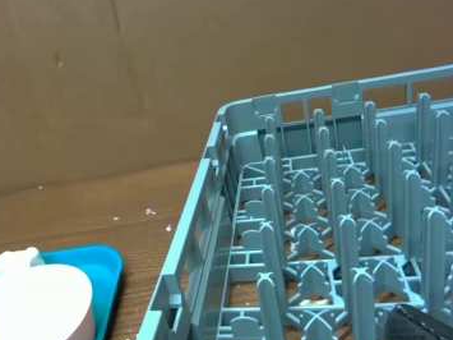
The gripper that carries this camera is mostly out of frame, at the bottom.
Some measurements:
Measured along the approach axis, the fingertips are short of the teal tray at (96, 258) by thirty centimetres.
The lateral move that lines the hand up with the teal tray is ten centimetres to the left.
